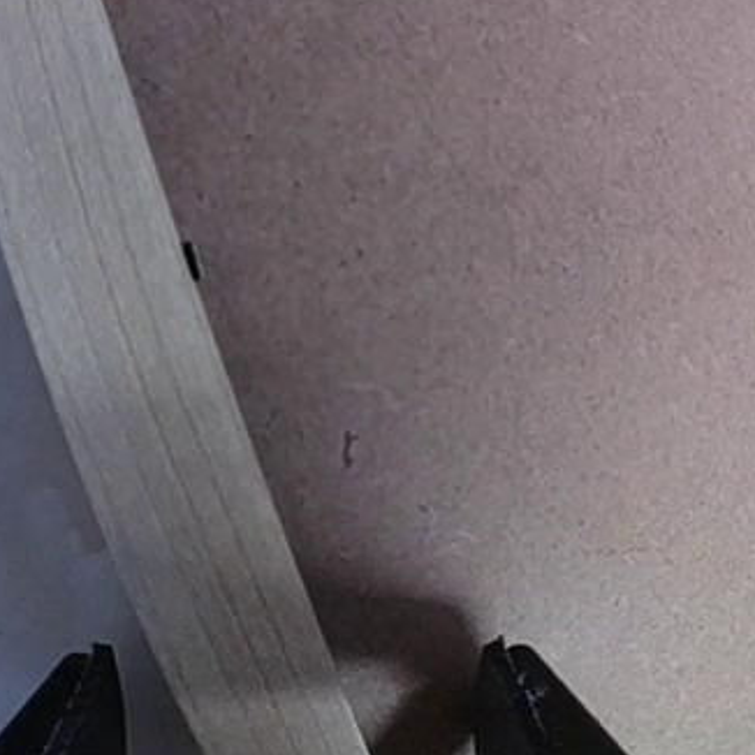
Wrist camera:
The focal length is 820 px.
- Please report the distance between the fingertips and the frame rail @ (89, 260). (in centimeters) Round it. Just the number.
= 6
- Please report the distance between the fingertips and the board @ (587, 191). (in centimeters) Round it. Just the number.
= 8
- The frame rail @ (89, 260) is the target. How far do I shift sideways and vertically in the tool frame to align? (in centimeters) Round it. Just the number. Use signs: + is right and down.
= [-2, -5]
